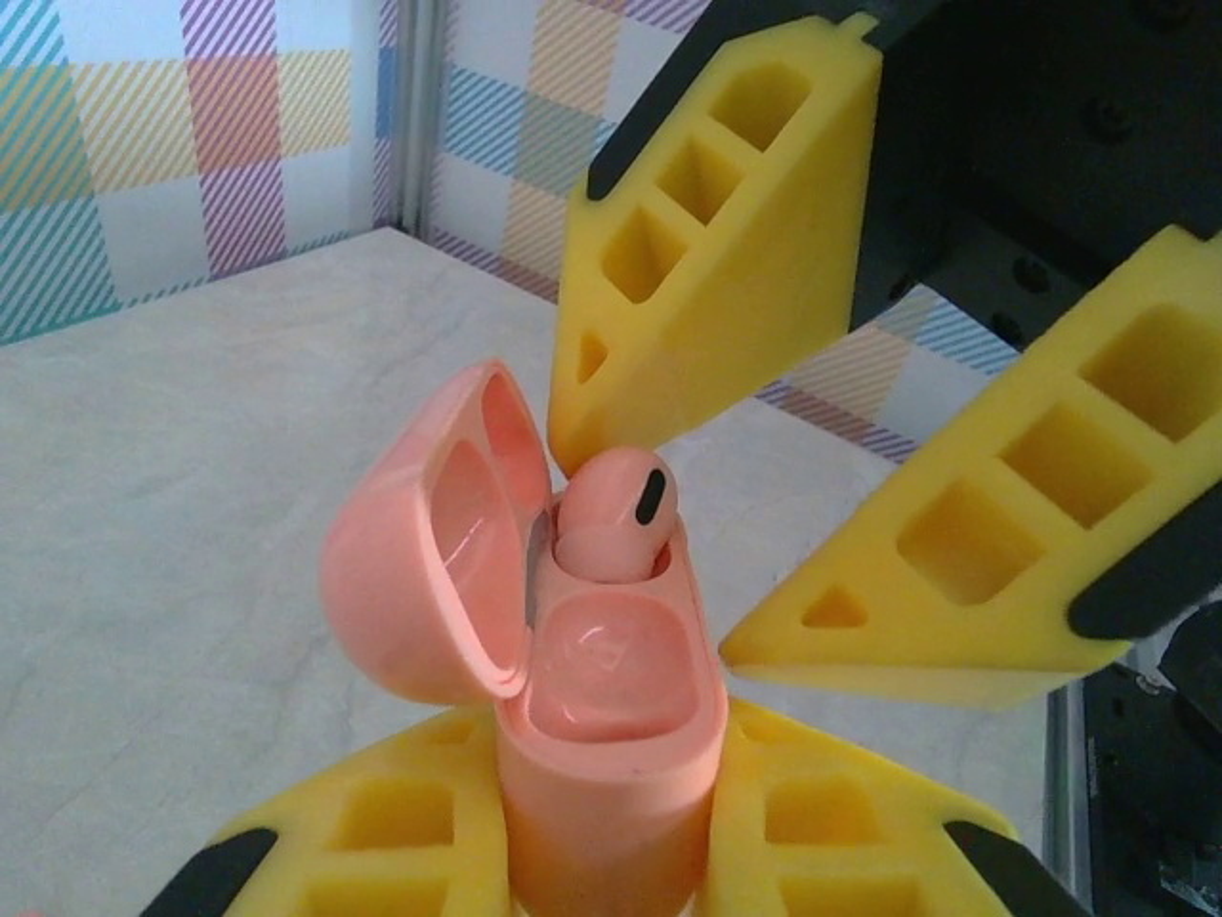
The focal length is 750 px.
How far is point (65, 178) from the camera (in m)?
0.523
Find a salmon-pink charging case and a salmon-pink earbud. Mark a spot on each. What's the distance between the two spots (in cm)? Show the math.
Salmon-pink charging case: pixel (608, 673), depth ≈ 7.5 cm
Salmon-pink earbud: pixel (611, 518), depth ≈ 9.1 cm
Difference across the image ≈ 1.4 cm
Depth difference = 9.1 − 7.5 = 1.6 cm
Straight-line distance = √(difference across the image² + depth difference²) = √(1.4² + 1.6²) = 2.1 cm
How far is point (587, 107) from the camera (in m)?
0.721
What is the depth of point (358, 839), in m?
0.065
